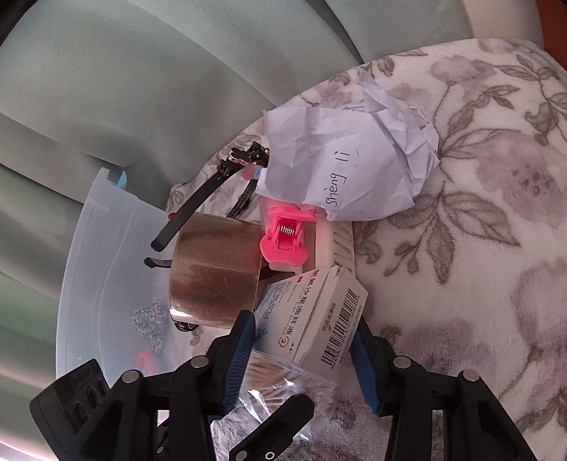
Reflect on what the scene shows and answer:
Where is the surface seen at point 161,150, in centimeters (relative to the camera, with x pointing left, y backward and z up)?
(19.1, -33.2, 12.9)

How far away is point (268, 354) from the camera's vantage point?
0.095 metres

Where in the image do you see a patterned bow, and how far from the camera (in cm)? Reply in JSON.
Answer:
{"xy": [150, 321], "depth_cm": 25.5}

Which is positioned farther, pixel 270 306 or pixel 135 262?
pixel 135 262

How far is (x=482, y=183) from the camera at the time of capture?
103 millimetres

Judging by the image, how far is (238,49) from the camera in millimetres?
181

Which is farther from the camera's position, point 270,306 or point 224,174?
point 224,174

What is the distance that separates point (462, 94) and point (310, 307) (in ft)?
0.619

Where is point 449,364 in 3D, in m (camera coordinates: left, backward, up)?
(-0.082, -0.085, -0.065)

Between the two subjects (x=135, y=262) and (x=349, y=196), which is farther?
(x=135, y=262)

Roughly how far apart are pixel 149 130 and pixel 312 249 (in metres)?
0.293

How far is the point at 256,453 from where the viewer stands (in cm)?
7.7

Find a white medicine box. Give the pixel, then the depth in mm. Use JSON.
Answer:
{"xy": [313, 321], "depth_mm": 92}

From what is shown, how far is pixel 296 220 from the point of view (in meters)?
0.135

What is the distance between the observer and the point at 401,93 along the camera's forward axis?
0.546 feet

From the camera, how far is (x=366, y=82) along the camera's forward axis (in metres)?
0.093

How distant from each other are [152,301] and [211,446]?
0.261 metres

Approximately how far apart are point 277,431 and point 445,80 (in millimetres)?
269

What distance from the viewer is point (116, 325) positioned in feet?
0.639

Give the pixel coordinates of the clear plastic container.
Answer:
(97, 274)
